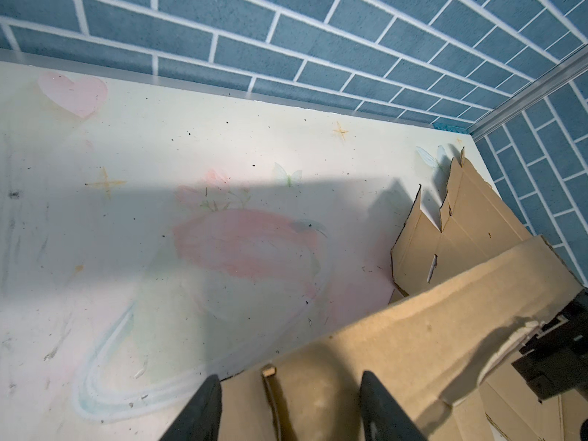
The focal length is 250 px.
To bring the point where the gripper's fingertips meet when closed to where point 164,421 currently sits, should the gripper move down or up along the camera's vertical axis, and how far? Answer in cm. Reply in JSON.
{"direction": "down", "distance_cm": 8.9}

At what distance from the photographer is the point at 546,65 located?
0.556 metres

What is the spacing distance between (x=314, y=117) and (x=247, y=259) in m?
0.247

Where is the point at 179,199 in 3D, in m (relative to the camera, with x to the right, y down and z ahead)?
(-0.118, -0.019, 0.254)

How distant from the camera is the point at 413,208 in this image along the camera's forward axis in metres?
0.421

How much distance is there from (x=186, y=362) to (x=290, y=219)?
0.178 m

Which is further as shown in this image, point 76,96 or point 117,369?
point 76,96

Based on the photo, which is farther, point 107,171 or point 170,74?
point 170,74

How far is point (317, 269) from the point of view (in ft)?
0.977

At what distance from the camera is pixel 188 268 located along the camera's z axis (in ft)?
0.760

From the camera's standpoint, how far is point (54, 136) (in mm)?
224

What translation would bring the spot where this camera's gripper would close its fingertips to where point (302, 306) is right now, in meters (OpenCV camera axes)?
(0.012, 0.033, 0.180)

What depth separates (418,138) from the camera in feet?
1.739

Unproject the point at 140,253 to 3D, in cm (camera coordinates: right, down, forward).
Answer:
(-13.9, 2.8, 21.8)

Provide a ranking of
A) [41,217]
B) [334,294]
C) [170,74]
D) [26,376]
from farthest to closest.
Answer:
[170,74], [334,294], [41,217], [26,376]

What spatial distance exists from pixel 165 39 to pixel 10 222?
23.0 centimetres

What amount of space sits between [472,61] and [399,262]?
1.238 ft

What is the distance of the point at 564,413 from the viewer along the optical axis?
16.25 inches

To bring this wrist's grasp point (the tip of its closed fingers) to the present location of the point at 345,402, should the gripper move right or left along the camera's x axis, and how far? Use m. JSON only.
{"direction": "right", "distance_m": 0.022}

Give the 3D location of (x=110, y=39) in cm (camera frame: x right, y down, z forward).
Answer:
(-19.6, -18.0, 27.4)

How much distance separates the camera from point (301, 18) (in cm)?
31.5

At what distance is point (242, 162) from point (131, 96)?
0.131 meters

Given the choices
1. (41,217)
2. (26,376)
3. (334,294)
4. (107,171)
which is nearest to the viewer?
(26,376)

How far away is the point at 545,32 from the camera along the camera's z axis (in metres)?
0.465

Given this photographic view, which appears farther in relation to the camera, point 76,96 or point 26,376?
point 76,96

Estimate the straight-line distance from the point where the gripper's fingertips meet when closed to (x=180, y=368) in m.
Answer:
0.154

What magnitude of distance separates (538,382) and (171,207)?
1.138 ft
